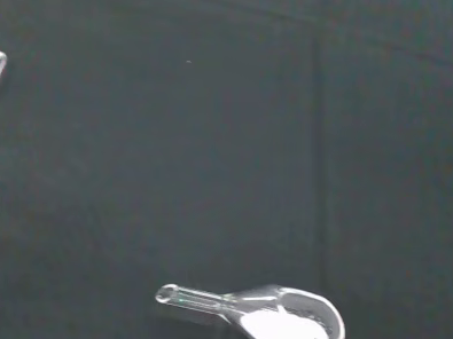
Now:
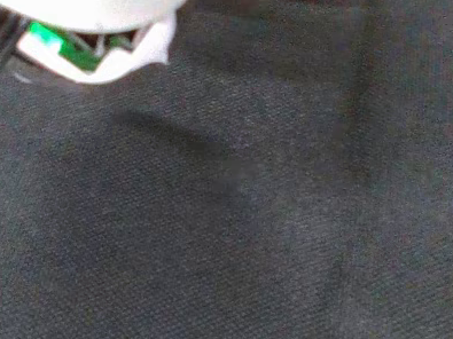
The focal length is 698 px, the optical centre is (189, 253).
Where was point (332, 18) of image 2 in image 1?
out of view
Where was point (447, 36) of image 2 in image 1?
out of view
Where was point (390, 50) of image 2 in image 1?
out of view
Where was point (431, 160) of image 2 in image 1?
out of view
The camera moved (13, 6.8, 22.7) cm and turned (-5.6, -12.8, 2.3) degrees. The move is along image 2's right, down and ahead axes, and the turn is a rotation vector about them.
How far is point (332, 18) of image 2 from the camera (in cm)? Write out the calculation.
In image 1: out of view, so can't triangulate
Estimated depth ~ 14.5 cm
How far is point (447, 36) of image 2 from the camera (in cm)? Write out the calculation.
In image 1: out of view, so can't triangulate
Estimated depth ~ 14.3 cm
